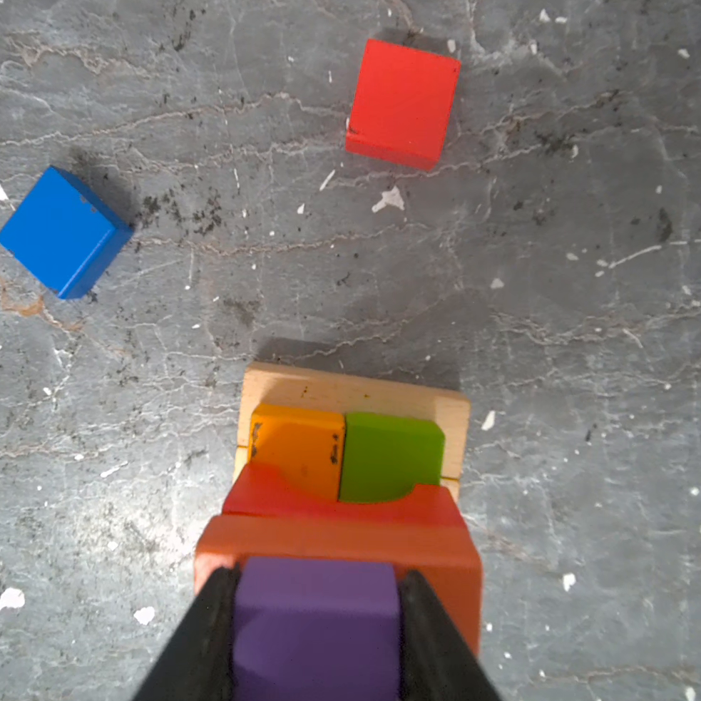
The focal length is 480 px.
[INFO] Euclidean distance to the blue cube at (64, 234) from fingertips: 12.8cm
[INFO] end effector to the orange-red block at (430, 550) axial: 0.8cm
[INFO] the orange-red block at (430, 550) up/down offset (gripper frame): Up 0.1cm
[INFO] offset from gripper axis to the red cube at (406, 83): Right 3.0cm / up 8.1cm
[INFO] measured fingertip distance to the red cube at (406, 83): 13.3cm
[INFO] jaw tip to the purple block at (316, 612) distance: 1.1cm
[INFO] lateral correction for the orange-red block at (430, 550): Right
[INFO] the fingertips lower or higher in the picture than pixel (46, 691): Higher
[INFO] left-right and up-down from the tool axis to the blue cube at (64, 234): Left 8.0cm / up 3.9cm
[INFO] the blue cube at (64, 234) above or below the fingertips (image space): Above
